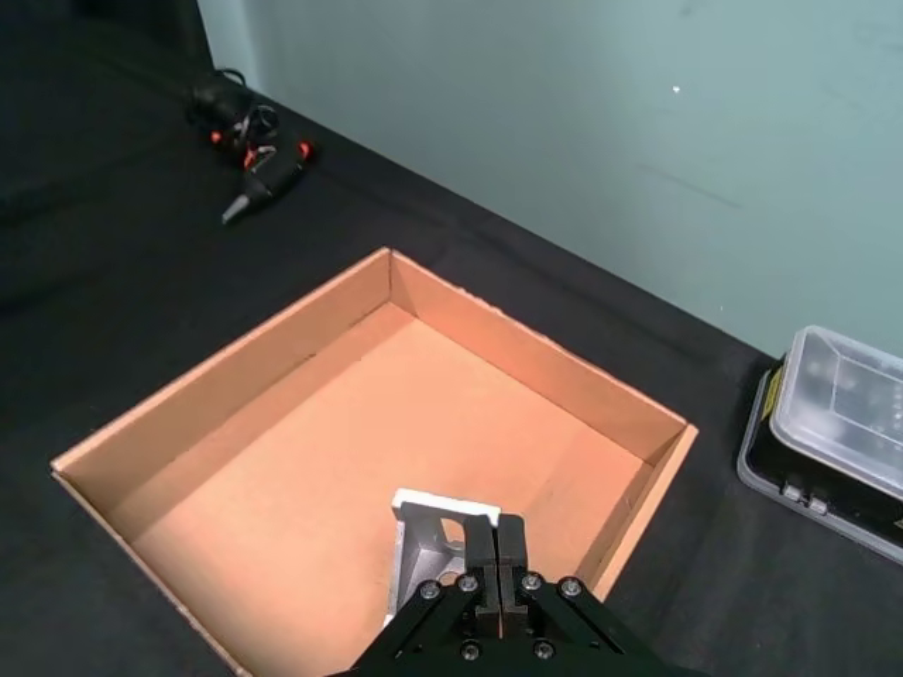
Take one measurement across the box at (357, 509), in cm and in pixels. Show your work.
Physical size ≈ 21.4 cm
Opposite edges: (188, 620), (583, 362)
Size in the image = √((583 - 188)² + (620 - 362)²) = 472 px
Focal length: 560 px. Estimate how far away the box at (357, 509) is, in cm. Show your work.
Depth = focal length · physical size / size in the image = 560 · 21.4 / 472 = 25.4 cm
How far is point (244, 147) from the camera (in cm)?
42.8
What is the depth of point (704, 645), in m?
0.236
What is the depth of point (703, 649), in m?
0.235
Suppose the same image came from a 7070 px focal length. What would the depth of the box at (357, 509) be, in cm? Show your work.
Depth = focal length · physical size / size in the image = 7070 · 21.4 / 472 = 320.5 cm
